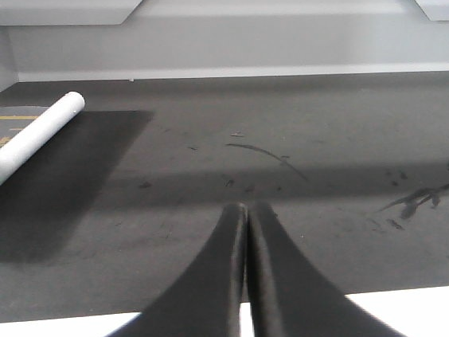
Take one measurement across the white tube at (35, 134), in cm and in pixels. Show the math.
True size: about 3.2 cm
Edge pixels: (28, 126), (44, 143)
Apparent size = sqrt((44 - 28)^2 + (143 - 126)^2) = 23 px
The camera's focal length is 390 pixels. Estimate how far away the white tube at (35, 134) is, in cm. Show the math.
Depth = focal length * true size / apparent size = 390 * 3.2 / 23 = 54.3 cm
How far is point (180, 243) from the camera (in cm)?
38.3
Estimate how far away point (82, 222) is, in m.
0.413
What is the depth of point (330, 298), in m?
0.070
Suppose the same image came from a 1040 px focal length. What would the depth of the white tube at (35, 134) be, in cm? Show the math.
Depth = focal length * true size / apparent size = 1040 * 3.2 / 23 = 144.7 cm
